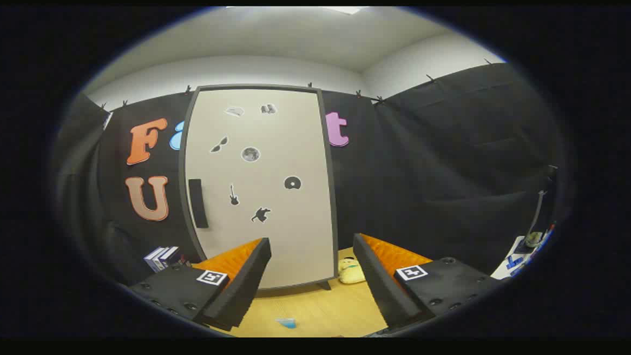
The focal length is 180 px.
How far back from the lens is the wooden table near (316, 307) in millimetres? Reply in plain English.

482mm, roughly.

Is point (210, 247) nearer the camera than point (361, 224), or is it the reverse? Reply in plain English.

Point (210, 247).

Which is at a greater distance from the camera, point (387, 228) or point (199, 160)? Reply in plain English.

Point (387, 228), I'd say.

Depth reading at point (354, 201) in millimetres? Reply in plain English.

1097mm from the camera.

Under 500mm from the camera, point (412, 154)? Reply YES or NO.

NO.

If I'm looking through this camera, how far away is point (163, 170) in millimetres? Reply in plain English.

About 672mm.

I need the actual distance from the wooden table near (316, 307) to point (354, 201), not the on-screen one. I need it in millimetres. Reply in plain English.

Best guess: 756mm.

